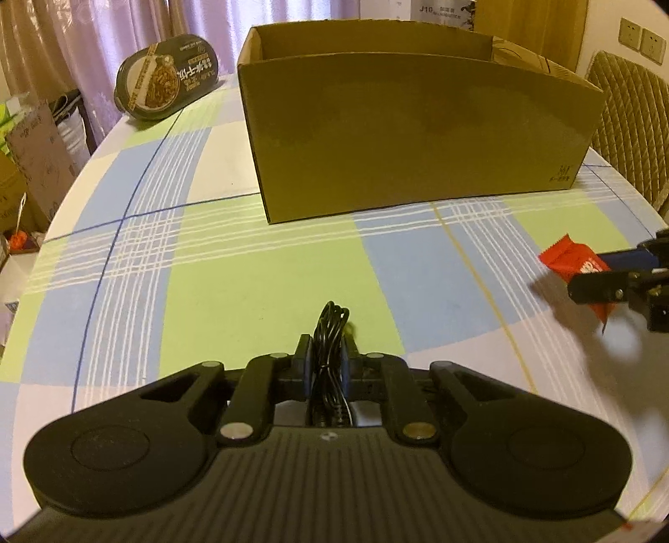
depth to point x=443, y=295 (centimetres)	19.6
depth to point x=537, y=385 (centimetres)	14.8
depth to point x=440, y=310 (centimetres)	18.9
